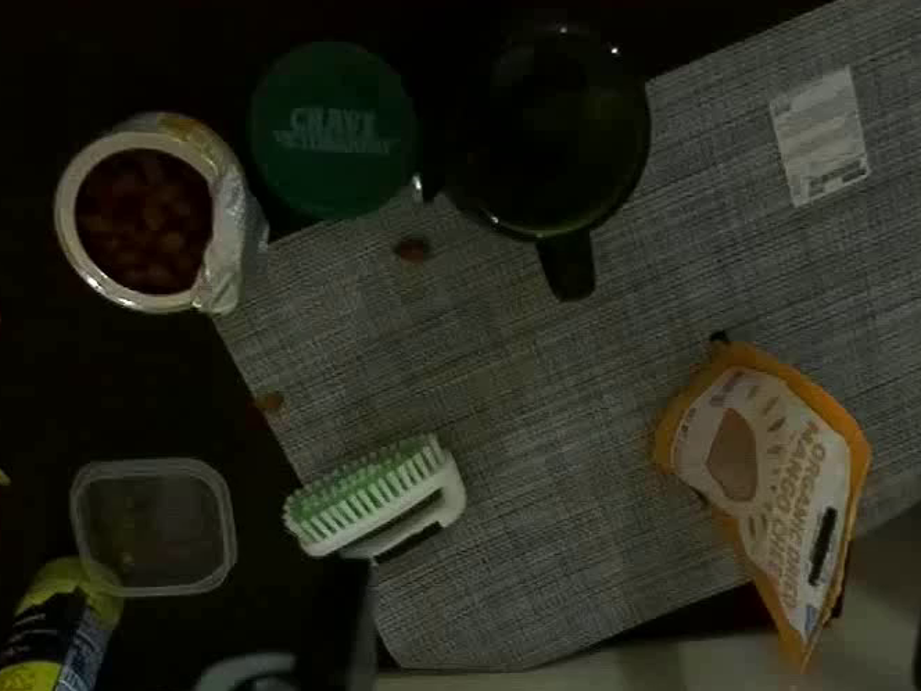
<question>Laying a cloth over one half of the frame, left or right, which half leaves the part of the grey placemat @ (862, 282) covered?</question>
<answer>right</answer>
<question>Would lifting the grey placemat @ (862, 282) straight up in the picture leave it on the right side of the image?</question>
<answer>yes</answer>
